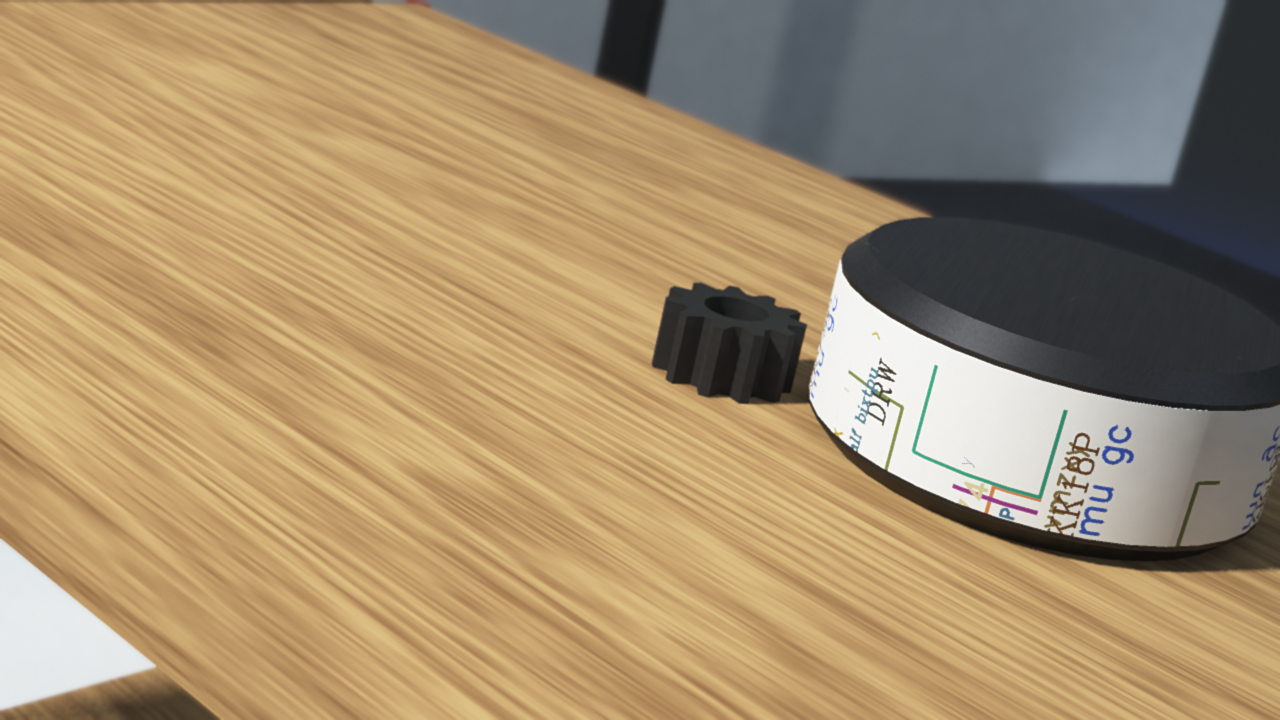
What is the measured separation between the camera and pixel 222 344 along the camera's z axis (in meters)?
0.350

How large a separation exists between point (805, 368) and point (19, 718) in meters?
0.354

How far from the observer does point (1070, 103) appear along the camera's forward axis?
5.599 m

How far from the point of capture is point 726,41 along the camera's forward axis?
4859 millimetres

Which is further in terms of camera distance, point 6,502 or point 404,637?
point 6,502

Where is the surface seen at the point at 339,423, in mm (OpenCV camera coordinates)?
(-49, 10, 328)

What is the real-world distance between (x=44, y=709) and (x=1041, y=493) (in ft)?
1.380

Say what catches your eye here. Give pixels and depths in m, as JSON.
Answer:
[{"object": "can", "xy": [1050, 388], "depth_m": 0.325}]

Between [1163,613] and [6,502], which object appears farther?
[1163,613]

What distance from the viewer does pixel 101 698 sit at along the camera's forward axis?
661 mm

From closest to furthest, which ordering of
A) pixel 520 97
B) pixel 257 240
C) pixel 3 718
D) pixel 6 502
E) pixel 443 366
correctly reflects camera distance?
pixel 6 502 → pixel 443 366 → pixel 257 240 → pixel 520 97 → pixel 3 718

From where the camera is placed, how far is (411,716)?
249mm

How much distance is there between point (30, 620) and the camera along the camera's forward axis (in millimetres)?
729

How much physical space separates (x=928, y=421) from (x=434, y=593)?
9.8 centimetres

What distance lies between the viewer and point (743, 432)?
1.181 feet

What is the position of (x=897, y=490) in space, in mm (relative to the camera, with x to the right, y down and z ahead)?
(44, 23, 346)

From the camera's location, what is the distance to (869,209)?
52.5 centimetres

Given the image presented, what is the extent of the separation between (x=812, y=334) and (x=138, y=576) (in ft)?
0.592
